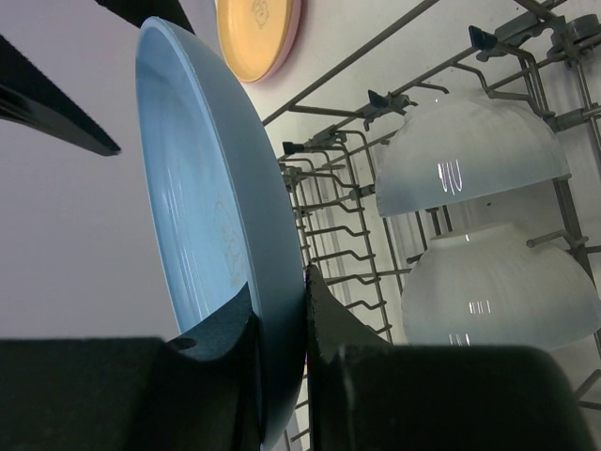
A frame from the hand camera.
[INFO] the pink plate at (296, 26) vs the point at (220, 127) farther: The pink plate at (296, 26).
[INFO] real distance the orange-yellow plate at (258, 38) to the pink plate at (296, 26): 9.0 centimetres.
[INFO] camera-to-orange-yellow plate at (258, 38) distance: 54.3 centimetres.
[INFO] true distance the point at (530, 276) to the point at (496, 211): 13.7 centimetres.
[INFO] camera proximity the point at (364, 287) vs the point at (496, 211): The point at (496, 211).
[INFO] the point at (18, 306) ↔ the point at (124, 192) distance: 19.4 centimetres.
